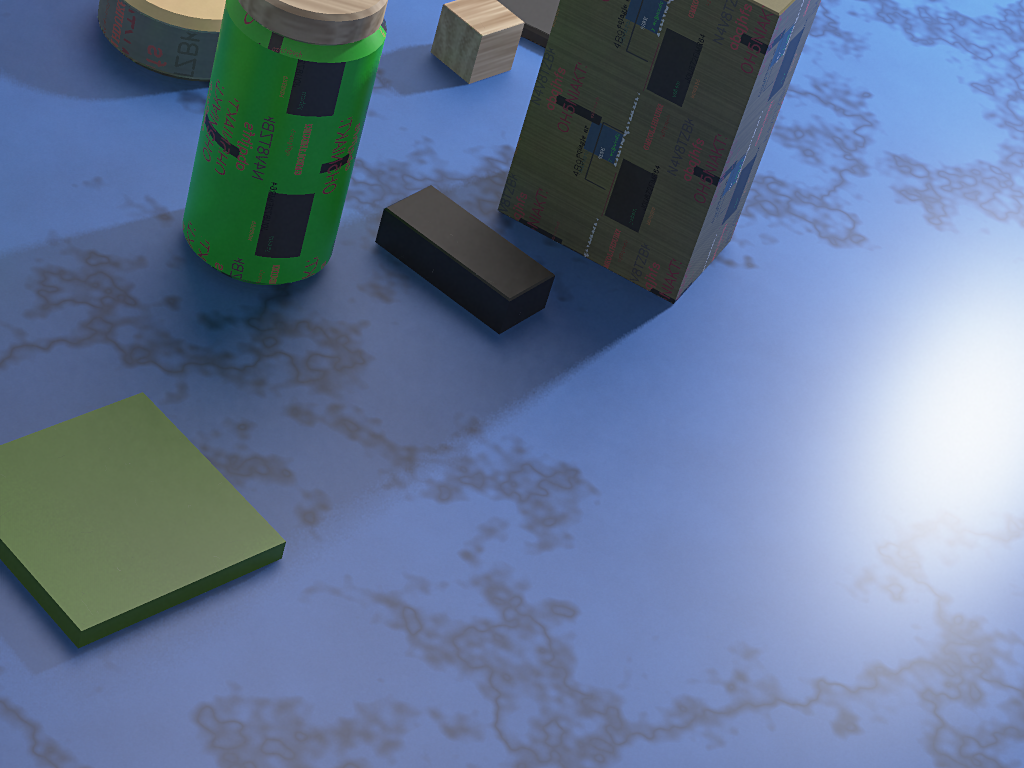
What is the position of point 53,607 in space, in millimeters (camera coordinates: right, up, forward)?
(-164, -80, 895)

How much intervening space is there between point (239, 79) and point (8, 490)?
194mm

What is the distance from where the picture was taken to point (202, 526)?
0.94 meters

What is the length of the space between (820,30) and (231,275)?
0.43 m

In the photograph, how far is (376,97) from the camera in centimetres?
119.4

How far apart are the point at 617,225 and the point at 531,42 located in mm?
180

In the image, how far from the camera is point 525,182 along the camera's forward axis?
1.13 m

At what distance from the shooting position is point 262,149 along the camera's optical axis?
101.6 cm

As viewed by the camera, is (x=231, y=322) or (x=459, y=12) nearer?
(x=231, y=322)

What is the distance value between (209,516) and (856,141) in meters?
0.47

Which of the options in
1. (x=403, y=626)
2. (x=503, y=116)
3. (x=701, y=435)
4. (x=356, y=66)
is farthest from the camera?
(x=503, y=116)

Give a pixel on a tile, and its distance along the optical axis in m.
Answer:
(122,519), 0.931 m

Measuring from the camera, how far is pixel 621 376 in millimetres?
1080

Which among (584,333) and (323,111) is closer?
(323,111)

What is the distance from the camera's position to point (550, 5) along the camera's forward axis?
4.195 ft

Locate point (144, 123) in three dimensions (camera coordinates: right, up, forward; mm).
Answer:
(-167, 118, 1134)

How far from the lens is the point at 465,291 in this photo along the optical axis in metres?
1.08

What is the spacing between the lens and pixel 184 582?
91.5 cm
